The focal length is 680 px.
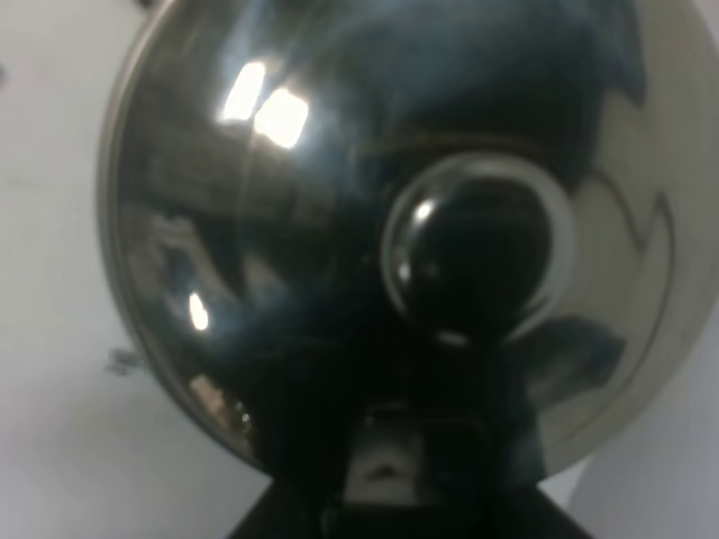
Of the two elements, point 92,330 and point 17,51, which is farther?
point 92,330

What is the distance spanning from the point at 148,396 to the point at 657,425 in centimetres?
30.4

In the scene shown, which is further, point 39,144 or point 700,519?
point 700,519

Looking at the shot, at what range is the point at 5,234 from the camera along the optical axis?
0.18 m

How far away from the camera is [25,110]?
6.97 inches

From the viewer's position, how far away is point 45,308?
0.20 m

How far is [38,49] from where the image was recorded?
0.17 m

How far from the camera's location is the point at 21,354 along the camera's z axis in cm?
20.0

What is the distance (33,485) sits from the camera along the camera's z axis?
21.7 centimetres

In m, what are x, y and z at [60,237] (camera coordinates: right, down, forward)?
(-0.084, -0.009, 0.193)

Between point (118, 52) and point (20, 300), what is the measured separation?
0.243 ft

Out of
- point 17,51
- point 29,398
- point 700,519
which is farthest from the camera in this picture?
point 700,519

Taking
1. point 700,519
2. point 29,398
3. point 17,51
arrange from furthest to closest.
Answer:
point 700,519 → point 29,398 → point 17,51

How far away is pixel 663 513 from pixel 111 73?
1.219 feet

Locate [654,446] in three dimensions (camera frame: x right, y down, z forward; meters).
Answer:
(0.171, 0.102, 0.403)

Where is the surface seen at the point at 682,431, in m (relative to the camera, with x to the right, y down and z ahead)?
(0.181, 0.091, 0.392)

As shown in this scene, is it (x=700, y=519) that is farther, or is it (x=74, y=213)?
(x=700, y=519)

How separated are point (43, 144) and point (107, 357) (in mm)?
69

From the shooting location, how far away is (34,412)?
0.21 m

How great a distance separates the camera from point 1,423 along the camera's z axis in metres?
0.20

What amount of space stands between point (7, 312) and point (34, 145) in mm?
48

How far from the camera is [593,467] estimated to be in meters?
0.43
